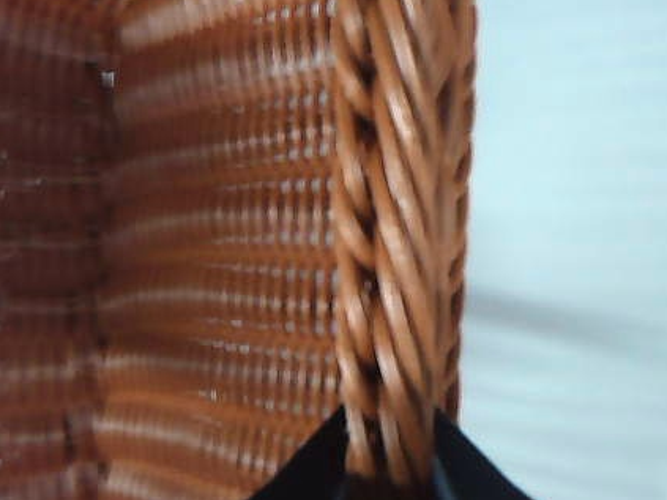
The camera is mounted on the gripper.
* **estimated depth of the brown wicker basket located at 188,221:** 22.0 cm
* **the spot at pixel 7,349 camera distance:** 22.6 cm
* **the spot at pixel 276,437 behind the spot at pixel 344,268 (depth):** 8.4 cm
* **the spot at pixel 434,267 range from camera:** 10.4 cm
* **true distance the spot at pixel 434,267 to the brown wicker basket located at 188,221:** 13.0 cm
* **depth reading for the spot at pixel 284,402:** 19.0 cm
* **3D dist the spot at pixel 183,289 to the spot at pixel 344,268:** 12.2 cm
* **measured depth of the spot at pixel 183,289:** 21.9 cm
